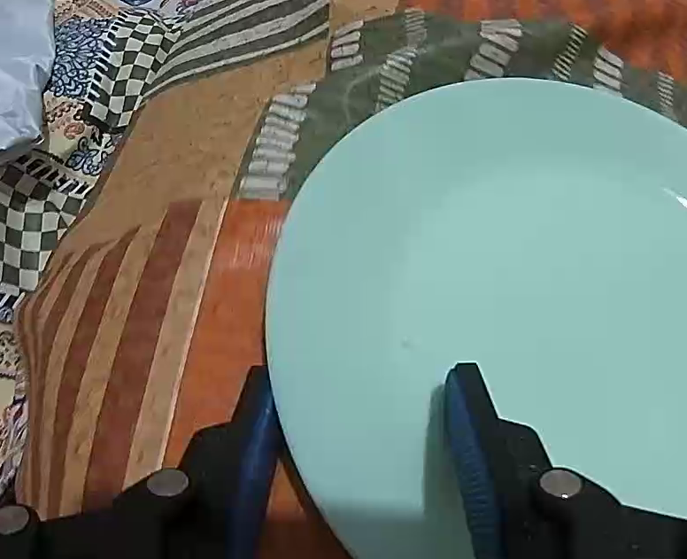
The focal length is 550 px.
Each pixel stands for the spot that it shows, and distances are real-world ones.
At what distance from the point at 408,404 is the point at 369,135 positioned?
7.4 centimetres

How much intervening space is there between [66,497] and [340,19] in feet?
0.715

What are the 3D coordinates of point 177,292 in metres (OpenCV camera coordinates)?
(-0.045, 0.004, 0.143)

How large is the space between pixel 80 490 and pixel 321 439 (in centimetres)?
6.8

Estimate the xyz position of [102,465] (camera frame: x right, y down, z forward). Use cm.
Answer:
(-6.0, 4.7, 12.1)

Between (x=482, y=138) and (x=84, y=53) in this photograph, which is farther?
(x=84, y=53)

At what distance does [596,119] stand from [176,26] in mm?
449

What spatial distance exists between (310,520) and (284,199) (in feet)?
0.293

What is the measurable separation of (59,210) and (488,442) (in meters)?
0.376

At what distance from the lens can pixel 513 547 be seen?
69mm

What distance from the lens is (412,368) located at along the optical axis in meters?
0.126

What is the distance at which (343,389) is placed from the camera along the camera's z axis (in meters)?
0.117

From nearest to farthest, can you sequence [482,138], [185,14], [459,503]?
[459,503] < [482,138] < [185,14]

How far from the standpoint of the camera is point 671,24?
8.93 inches

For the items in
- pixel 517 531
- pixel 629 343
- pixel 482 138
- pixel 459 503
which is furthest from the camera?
pixel 482 138

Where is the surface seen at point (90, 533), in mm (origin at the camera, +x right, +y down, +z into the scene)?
(-40, 41, 73)

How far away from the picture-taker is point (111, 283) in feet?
0.513

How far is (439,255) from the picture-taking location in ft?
0.466

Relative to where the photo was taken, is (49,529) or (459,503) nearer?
(49,529)

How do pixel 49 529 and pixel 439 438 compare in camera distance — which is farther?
pixel 439 438

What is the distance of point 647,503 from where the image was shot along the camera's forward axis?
11.3 centimetres

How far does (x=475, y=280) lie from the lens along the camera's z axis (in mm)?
141

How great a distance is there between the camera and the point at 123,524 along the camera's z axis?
7.1 centimetres
